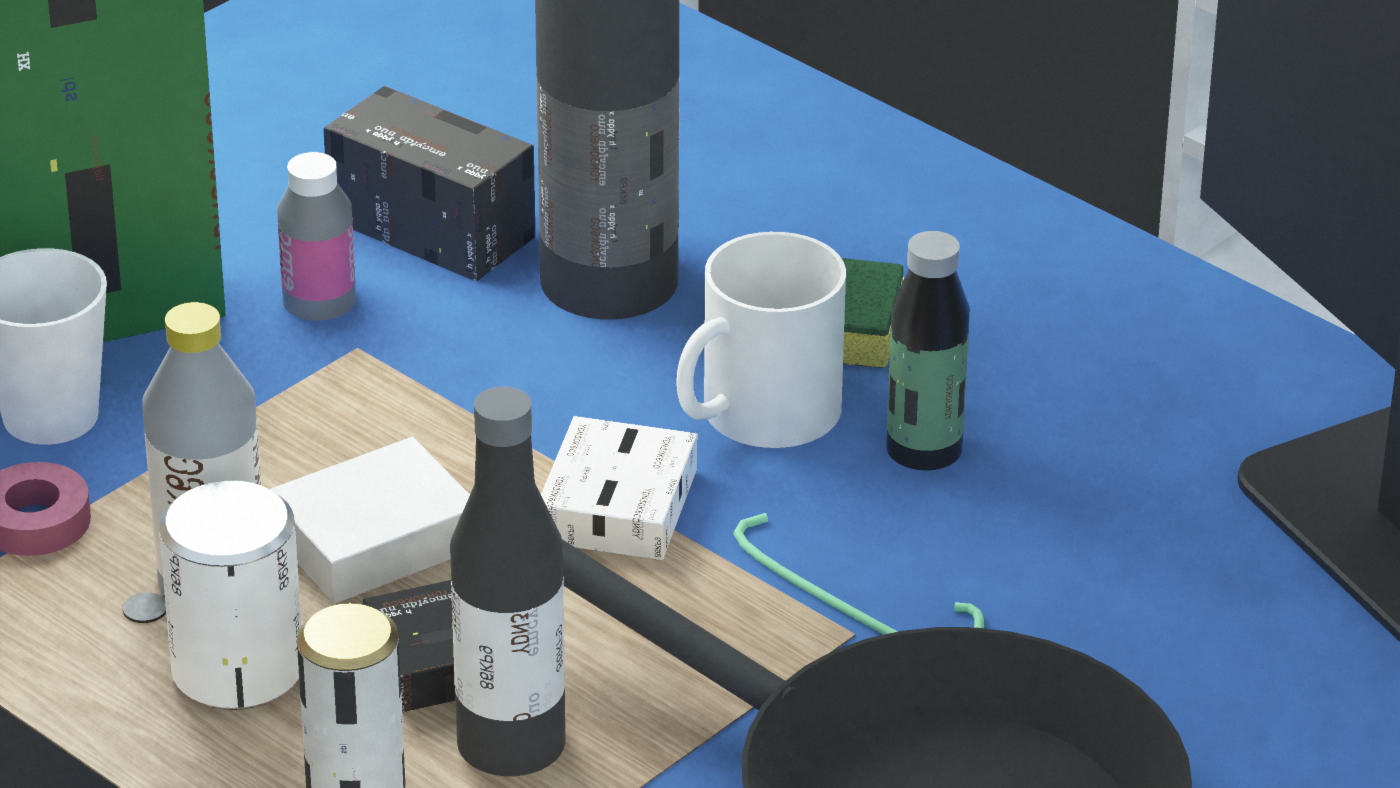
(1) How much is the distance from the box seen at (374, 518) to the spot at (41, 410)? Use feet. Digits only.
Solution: 0.8
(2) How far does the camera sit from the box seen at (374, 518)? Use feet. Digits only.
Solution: 8.1
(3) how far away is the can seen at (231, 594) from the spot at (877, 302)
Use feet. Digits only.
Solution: 1.7
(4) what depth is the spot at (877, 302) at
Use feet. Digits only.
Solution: 8.7
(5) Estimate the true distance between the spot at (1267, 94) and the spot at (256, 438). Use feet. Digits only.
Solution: 2.1
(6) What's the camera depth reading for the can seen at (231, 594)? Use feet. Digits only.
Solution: 7.6
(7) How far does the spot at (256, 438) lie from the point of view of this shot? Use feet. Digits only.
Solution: 7.9
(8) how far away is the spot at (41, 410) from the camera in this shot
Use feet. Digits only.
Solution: 8.4
